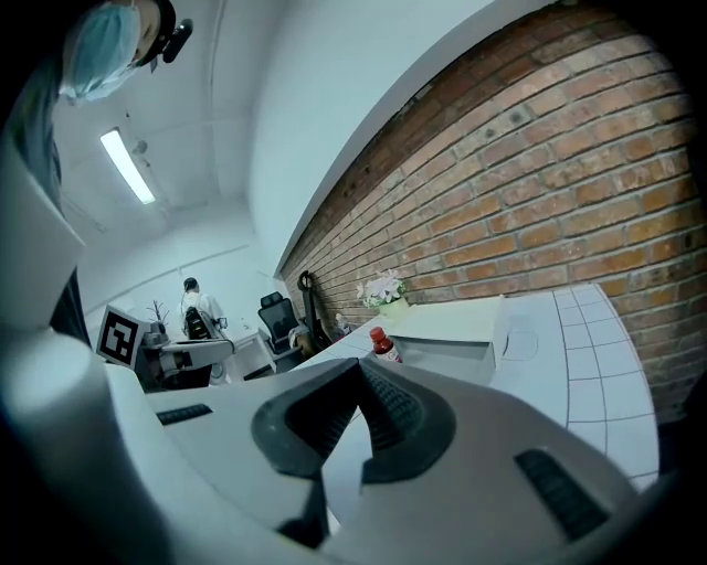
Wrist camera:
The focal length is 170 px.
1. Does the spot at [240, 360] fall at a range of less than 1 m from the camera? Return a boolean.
false
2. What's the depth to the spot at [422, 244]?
The camera is 583 mm from the spot at [422, 244].
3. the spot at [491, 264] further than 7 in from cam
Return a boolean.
true
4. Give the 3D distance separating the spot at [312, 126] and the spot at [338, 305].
Best guess: 1160 mm.
